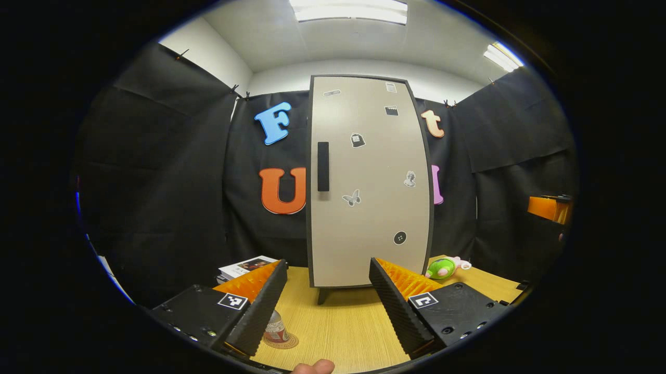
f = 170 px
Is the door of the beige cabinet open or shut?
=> The door of the beige cabinet is shut.
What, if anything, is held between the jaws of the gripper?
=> The gripper is not holding anything between its jaws.
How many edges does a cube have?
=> A cube has twelve edges.
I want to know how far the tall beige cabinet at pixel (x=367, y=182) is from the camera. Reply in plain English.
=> The camera sees the tall beige cabinet at pixel (x=367, y=182) at a depth of 45.4 centimeters.
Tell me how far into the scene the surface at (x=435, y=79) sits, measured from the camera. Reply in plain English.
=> Looking through the camera, the surface at (x=435, y=79) is about 118.2 centimeters away.
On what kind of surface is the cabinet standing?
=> A light wooden tabletop
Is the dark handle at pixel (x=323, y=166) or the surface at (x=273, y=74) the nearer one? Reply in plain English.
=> In the depth comparison of the dark handle at pixel (x=323, y=166) and the surface at (x=273, y=74), the closer one is the dark handle at pixel (x=323, y=166).
